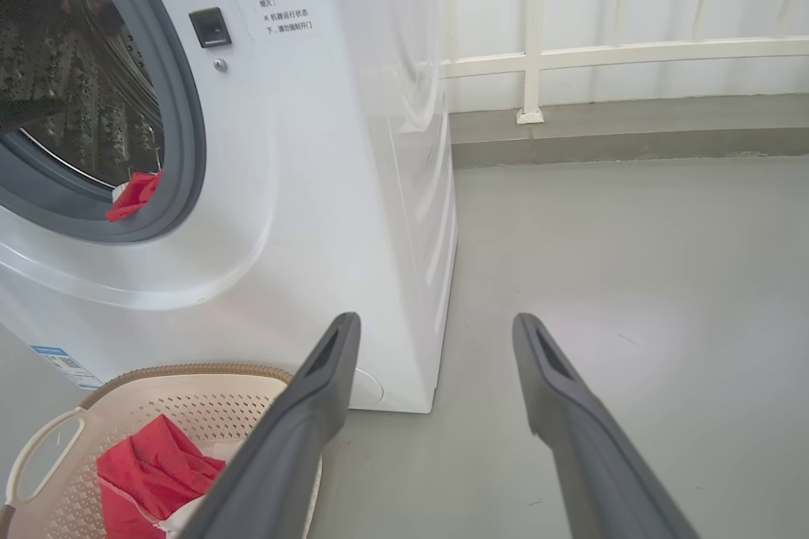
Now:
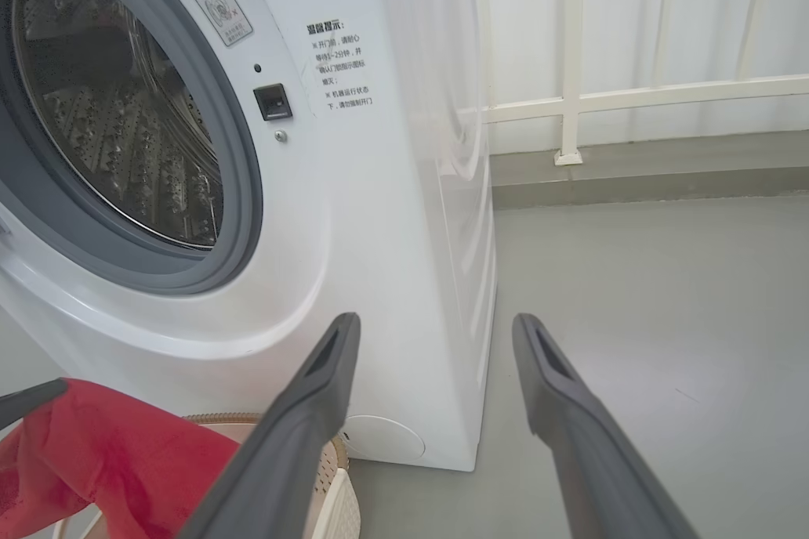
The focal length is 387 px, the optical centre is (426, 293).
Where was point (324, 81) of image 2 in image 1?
[261, 2]
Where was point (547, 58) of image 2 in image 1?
[510, 10]
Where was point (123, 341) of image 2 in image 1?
[67, 295]
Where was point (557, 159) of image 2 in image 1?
[519, 117]
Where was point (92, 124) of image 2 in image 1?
[20, 65]
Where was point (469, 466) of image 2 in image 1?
[426, 408]
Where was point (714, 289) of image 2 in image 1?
[660, 244]
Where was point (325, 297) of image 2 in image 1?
[274, 245]
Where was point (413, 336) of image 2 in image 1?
[366, 279]
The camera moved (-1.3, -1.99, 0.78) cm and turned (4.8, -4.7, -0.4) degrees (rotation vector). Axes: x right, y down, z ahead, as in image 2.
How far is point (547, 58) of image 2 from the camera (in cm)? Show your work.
Match in image 1: (510, 10)
Lens distortion: small
Corrected for the turn = (510, 10) rotated by (-4.8, 4.7, 0.4) degrees = (540, 52)
Parallax in x = 540 − 547 = -7 px, too small to triangulate
Depth by eye ≈ 89.4 cm
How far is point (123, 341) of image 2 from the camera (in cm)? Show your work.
Match in image 1: (67, 295)
Lens distortion: too large to triangulate
Depth by eye ≈ 42.2 cm
